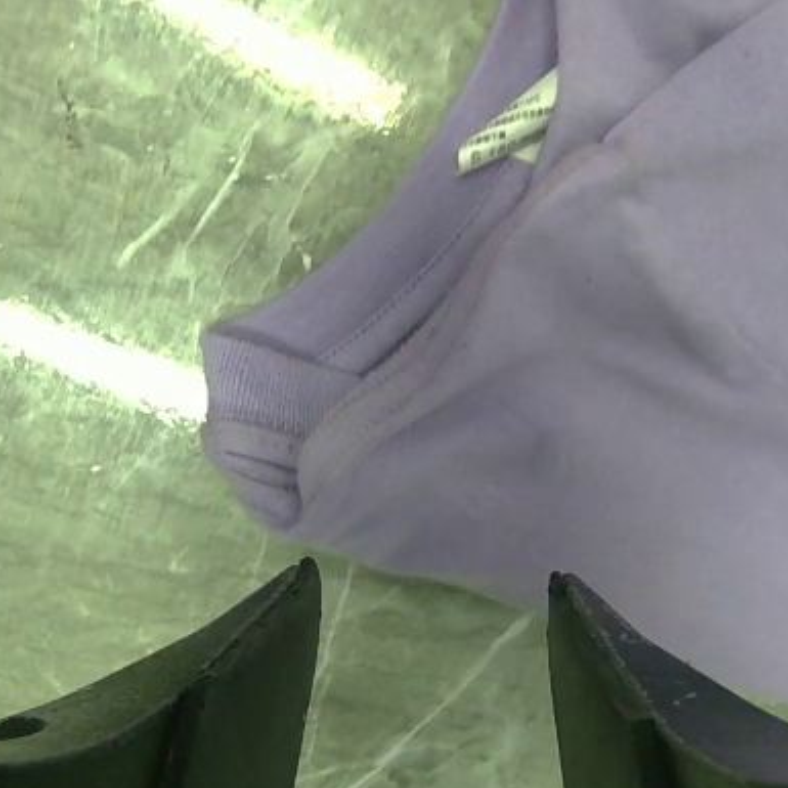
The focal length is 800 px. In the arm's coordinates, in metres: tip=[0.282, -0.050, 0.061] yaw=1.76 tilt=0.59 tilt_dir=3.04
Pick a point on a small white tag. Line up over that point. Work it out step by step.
Small white tag: pixel (514, 134)
Going straight down, the gripper lands at: (409, 517)
Error right in the image ≈ 0.025 m
Error up in the image ≈ 0.083 m
Image right, in the arm's axes = (cos(yaw), sin(yaw)) = (cos(1.76), sin(1.76)) = (-0.188, 0.982)
Image up, in the arm's axes = (-sin(yaw), cos(yaw)) = (-0.982, -0.188)
Move = error right × image right + error up × image up = 0.025 × (-0.188, 0.982) + 0.083 × (-0.982, -0.188) = (-0.086, 0.009) m
Target = tip + move = (0.282, -0.050) + (-0.086, 0.009) = (0.196, -0.041) m
Length of the move = √((-0.086)² + 0.009²) = 0.086 m
Lined up before the move (within 0.02 m)? 0.086 ≥ 0.02, so no
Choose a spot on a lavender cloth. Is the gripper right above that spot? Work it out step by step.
Lavender cloth: pixel (760, 363)
Going straight down, the gripper lands at: (409, 517)
Error right in the image ≈ 0.082 m
Error up in the image ≈ 0.033 m
Image right, in the arm's axes = (cos(yaw), sin(yaw)) = (cos(1.76), sin(1.76)) = (-0.188, 0.982)
Image up, in the arm's axes = (-sin(yaw), cos(yaw)) = (-0.982, -0.188)
Move = error right × image right + error up × image up = 0.082 × (-0.188, 0.982) + 0.033 × (-0.982, -0.188) = (-0.048, 0.074) m
Target = tip + move = (0.282, -0.050) + (-0.048, 0.074) = (0.234, 0.024) m
Length of the move = √((-0.048)² + 0.074²) = 0.088 m
Lined up (within 0.02 m)? 0.088 ≥ 0.02, so no
